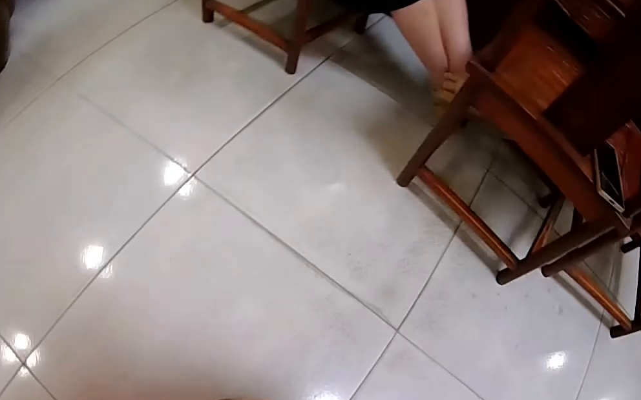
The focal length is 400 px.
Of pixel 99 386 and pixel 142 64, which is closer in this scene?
pixel 99 386

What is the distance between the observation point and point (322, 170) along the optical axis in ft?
3.271

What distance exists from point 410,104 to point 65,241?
3.252ft

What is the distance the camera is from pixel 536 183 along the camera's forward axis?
111.7cm

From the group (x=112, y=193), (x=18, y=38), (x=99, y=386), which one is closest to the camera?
(x=99, y=386)

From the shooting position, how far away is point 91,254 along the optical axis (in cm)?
73.4

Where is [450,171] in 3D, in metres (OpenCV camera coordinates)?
(0.359, -0.088, 1.059)

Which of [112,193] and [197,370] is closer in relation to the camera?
[197,370]

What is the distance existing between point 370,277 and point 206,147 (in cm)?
49.7

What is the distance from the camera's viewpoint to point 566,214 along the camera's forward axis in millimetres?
993

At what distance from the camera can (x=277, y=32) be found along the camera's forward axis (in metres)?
1.174

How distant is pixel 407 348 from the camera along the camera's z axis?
804 millimetres

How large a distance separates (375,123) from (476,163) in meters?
0.310

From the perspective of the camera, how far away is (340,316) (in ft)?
2.676

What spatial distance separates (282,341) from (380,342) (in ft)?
0.694

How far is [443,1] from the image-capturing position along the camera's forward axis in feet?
2.852

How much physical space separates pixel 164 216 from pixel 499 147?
3.167 feet

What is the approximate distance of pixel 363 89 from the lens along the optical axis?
114.5cm

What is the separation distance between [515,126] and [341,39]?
0.723 m

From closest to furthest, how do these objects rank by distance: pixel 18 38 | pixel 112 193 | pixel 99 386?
pixel 99 386 → pixel 112 193 → pixel 18 38

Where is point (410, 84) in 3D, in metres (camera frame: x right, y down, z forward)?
(0.286, -0.369, 1.189)

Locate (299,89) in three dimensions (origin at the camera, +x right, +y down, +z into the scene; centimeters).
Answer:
(-5.4, -31.8, 110.2)

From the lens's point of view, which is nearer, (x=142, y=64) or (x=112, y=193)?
(x=112, y=193)
